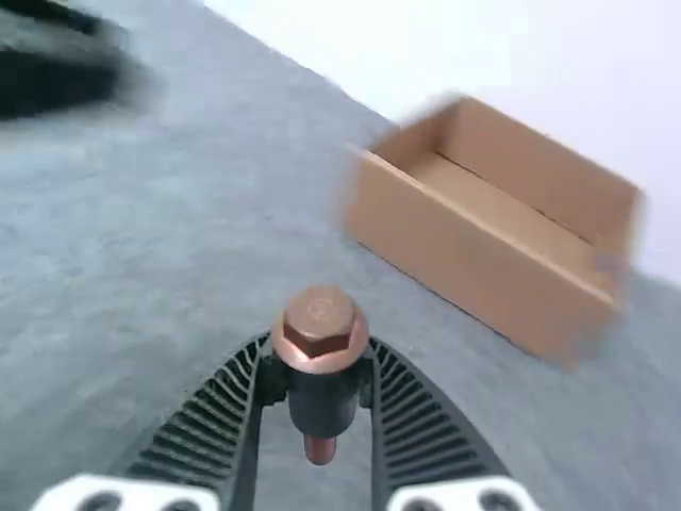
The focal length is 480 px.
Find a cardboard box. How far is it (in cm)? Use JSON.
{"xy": [493, 213], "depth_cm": 44.6}
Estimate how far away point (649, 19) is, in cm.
37.7
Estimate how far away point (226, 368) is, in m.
0.11
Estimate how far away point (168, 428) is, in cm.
8.9
